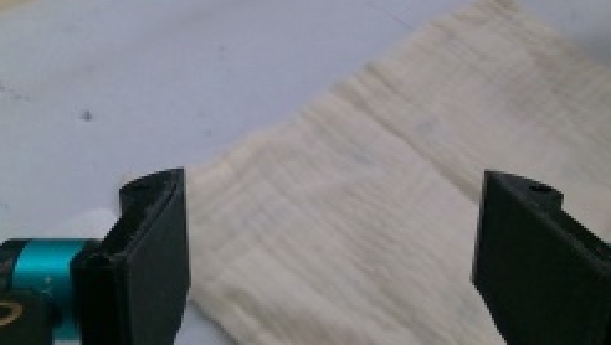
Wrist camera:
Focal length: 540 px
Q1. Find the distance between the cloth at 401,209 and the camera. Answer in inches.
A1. Looks like 10.0 inches.

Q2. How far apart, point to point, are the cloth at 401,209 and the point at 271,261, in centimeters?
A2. 6.9 centimeters or so.

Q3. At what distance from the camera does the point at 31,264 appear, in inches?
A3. Somewhere near 3.0 inches.

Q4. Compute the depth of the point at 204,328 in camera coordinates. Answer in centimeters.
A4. Roughly 20.1 centimeters from the viewpoint.

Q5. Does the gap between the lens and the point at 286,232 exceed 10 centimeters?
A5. Yes.

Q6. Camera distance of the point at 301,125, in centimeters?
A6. Maybe 27.5 centimeters.

